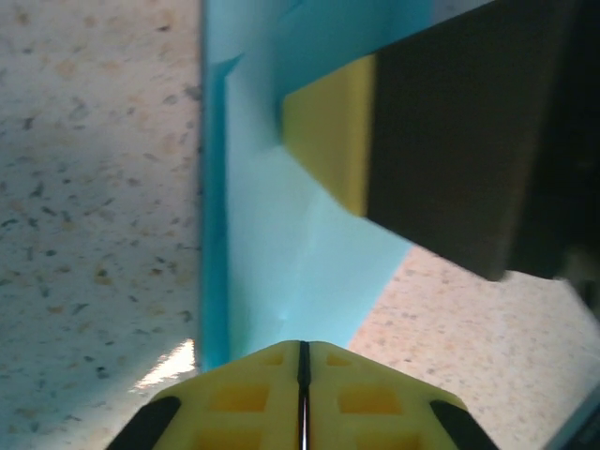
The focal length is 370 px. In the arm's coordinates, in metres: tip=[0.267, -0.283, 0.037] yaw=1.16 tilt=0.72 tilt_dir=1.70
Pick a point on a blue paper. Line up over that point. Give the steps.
Blue paper: at (298, 267)
Going straight down, the gripper lands at: (253, 324)
Gap right in the picture ≈ 0.017 m
Gap up in the picture ≈ 0.016 m
Picture right, in the arm's axes = (cos(yaw), sin(yaw)) = (cos(1.16), sin(1.16)) = (0.399, 0.917)
Picture up, in the arm's axes = (-sin(yaw), cos(yaw)) = (-0.917, 0.399)
Move = gap right · picture right + gap up · picture up = 0.017 · (0.399, 0.917) + 0.016 · (-0.917, 0.399) = (-0.008, 0.022) m
New position = tip + move = (0.267, -0.283) + (-0.008, 0.022) = (0.259, -0.261) m
Distance to move = √((-0.008)² + 0.022²) = 0.023 m
Lined up already (within 0.02 m)? 0.023 ≥ 0.02, so no
